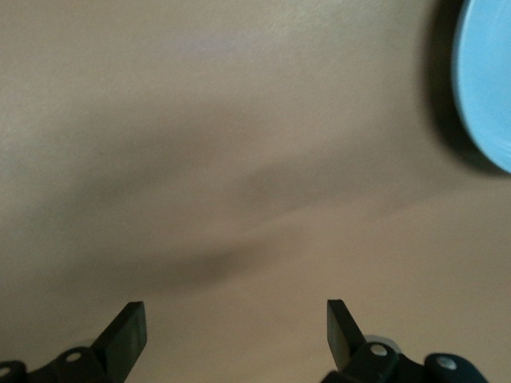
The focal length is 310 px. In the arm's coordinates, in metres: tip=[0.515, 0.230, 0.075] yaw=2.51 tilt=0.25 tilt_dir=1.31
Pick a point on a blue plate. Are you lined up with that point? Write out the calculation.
Blue plate: pixel (481, 60)
Going straight down, the gripper lands at: (232, 234)
Offset right in the image: about 0.175 m
Offset up in the image: about 0.125 m
Image right, in the arm's axes = (cos(yaw), sin(yaw)) = (cos(2.51), sin(2.51)) = (-0.807, 0.590)
Image up, in the arm's axes = (-sin(yaw), cos(yaw)) = (-0.590, -0.807)
Move = offset right * image right + offset up * image up = 0.175 * (-0.807, 0.590) + 0.125 * (-0.590, -0.807) = (-0.215, 0.002) m
New position = tip + move = (0.515, 0.230) + (-0.215, 0.002) = (0.300, 0.232) m
Length of the move = sqrt((-0.215)^2 + 0.002^2) = 0.215 m
Lined up (within 0.02 m)? 0.215 >= 0.02, so no
